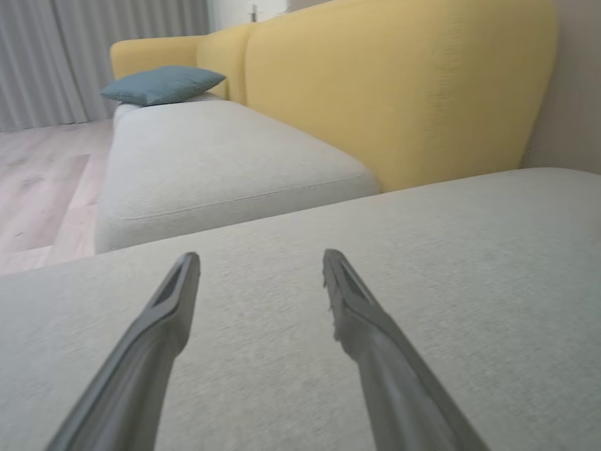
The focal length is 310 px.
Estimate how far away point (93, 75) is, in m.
3.03
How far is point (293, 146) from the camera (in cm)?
71.6
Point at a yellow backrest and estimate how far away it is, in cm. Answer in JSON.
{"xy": [403, 70], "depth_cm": 57.8}
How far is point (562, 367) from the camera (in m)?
0.19
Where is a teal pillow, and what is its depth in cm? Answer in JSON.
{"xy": [164, 85], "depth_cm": 144.8}
